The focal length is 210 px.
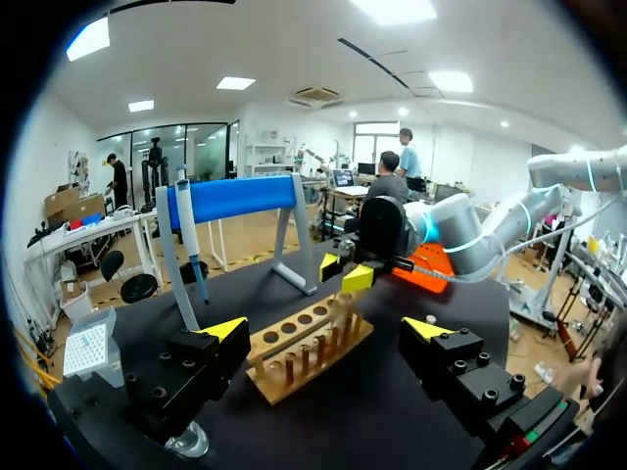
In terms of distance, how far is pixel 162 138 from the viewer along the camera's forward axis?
360.7cm

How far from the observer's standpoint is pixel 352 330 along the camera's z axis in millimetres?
367

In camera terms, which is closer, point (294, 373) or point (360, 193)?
point (294, 373)

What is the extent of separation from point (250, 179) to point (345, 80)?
3639 mm

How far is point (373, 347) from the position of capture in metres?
0.344

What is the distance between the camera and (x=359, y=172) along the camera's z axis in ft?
19.489

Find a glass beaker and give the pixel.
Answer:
[185, 441]

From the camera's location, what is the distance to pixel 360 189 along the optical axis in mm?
2434

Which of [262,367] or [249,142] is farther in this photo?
[249,142]

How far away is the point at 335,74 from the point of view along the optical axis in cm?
251.8

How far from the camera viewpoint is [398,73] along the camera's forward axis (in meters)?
2.171

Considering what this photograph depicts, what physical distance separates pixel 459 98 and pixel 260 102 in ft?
13.948

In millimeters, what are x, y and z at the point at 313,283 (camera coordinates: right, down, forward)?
(-24, 91, 490)

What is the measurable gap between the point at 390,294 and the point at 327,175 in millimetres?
2752

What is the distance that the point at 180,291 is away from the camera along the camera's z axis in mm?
280

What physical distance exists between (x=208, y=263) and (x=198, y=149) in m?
4.244

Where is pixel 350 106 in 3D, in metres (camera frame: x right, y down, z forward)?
(0.601, -3.189, 3.975)

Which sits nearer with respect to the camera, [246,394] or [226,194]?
[246,394]
